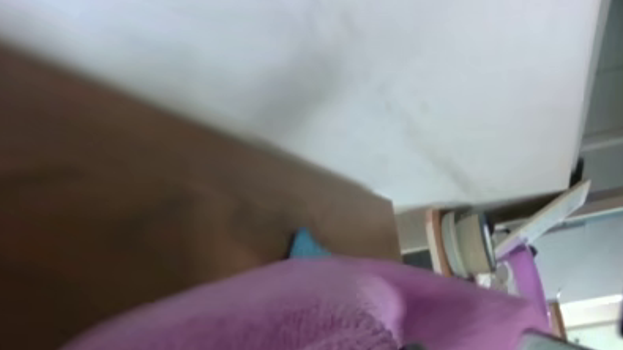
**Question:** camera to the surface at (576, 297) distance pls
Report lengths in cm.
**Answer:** approx. 263.3 cm

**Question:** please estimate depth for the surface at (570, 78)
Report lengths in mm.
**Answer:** approx. 654 mm

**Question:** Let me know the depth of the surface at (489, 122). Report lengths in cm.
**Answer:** approx. 74.3 cm

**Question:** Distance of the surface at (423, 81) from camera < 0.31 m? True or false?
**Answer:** false

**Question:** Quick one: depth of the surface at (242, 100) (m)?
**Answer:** approx. 0.491 m

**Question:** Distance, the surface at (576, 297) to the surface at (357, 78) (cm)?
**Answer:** approx. 266.4 cm

